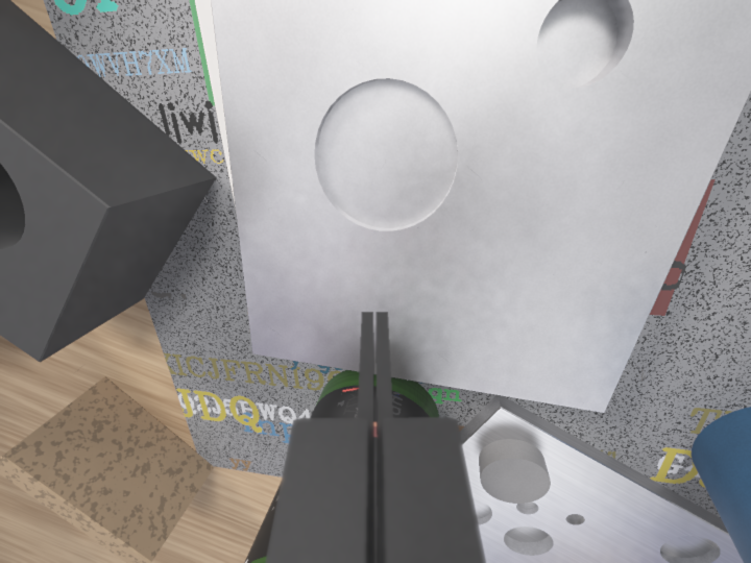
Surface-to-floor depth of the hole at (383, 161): 0.4 cm
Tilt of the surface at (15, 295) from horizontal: 0°
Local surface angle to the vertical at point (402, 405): 0°
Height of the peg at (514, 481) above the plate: 1.1 cm
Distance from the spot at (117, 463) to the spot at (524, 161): 27.2 cm
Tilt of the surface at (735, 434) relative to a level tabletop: 82°
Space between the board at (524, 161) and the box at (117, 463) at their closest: 11.9 cm
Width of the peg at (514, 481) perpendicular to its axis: 3.3 cm
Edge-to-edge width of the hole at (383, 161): 5.4 cm
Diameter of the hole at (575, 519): 1.0 cm
